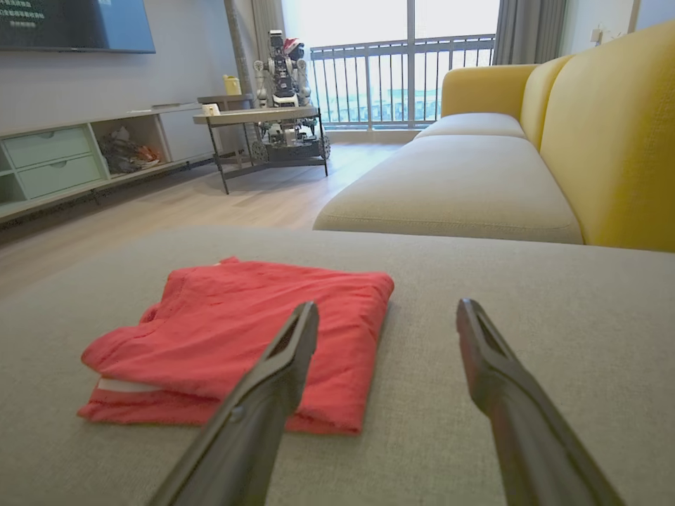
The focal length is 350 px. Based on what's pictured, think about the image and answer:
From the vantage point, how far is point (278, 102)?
2.98 m

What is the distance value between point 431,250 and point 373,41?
4.02 m

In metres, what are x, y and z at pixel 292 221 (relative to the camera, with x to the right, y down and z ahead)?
(-0.222, -0.157, 1.795)

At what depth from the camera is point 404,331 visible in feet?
0.96

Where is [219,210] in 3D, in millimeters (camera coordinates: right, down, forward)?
(-660, -236, 2087)

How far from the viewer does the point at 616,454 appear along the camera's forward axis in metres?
0.17

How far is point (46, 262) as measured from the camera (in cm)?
165.2

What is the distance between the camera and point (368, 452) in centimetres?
20.4

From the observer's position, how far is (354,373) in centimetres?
23.0

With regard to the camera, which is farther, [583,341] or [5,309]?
[5,309]

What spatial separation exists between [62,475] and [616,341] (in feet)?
1.36

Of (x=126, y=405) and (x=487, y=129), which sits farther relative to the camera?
(x=487, y=129)

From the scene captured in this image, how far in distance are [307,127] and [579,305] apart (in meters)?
3.29

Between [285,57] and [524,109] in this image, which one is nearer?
[524,109]

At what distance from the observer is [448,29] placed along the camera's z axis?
3.43 meters

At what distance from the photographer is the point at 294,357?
0.274ft

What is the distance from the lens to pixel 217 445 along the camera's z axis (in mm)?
61

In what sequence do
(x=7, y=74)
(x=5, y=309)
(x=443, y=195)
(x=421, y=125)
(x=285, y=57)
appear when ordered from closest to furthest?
(x=5, y=309)
(x=443, y=195)
(x=7, y=74)
(x=285, y=57)
(x=421, y=125)

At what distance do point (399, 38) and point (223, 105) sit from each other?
194.8cm

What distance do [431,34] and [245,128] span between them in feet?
6.97

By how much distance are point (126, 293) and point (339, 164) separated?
269.2cm

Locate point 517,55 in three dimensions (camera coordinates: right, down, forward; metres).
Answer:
(1.644, -1.811, 3.096)

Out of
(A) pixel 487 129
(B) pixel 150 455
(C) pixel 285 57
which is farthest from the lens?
(C) pixel 285 57
